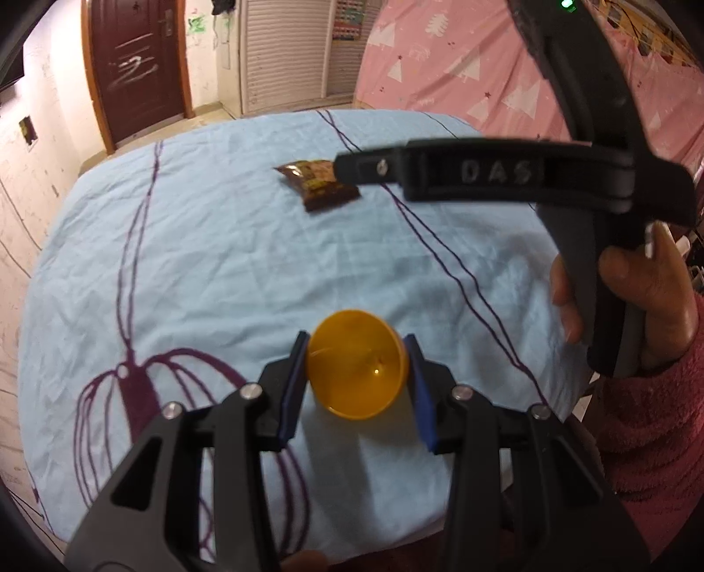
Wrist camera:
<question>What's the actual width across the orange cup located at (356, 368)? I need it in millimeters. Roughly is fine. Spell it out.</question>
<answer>forty-two millimetres</answer>
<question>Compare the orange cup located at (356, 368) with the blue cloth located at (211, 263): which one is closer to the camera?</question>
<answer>the orange cup</answer>
